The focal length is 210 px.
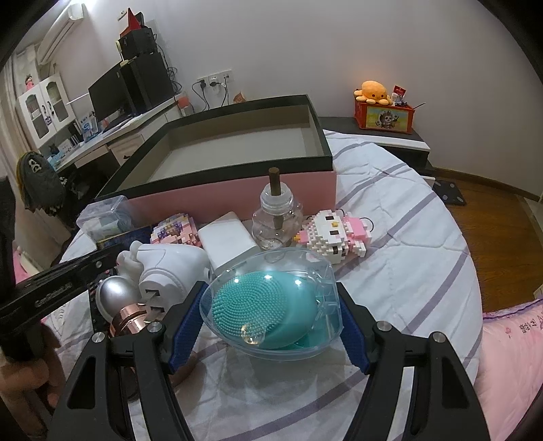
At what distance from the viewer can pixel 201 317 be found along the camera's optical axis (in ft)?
0.315

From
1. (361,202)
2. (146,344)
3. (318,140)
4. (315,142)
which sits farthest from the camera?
(315,142)

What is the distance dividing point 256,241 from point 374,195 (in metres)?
0.127

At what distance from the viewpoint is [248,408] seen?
9.4cm

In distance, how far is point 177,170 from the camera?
11.81 inches

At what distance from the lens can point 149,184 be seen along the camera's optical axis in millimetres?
180

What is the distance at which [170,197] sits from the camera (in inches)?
7.43

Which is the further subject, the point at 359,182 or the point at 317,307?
the point at 359,182

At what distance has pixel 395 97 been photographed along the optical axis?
0.864 m

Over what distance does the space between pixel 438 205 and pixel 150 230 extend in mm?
306

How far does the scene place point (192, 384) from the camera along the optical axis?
108 millimetres

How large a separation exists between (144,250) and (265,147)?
22.7 cm

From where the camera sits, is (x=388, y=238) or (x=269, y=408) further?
(x=388, y=238)

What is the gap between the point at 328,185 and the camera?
16.5 cm

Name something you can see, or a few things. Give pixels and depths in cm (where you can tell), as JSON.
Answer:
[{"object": "clear oval case", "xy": [288, 325]}, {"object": "white slab", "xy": [227, 241], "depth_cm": 16.4}, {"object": "glass bottle", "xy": [276, 217]}]

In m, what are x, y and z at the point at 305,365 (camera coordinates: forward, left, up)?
(0.107, -0.023, -0.081)

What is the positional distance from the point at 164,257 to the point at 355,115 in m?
1.329

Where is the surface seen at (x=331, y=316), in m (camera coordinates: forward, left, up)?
(0.089, -0.030, -0.039)
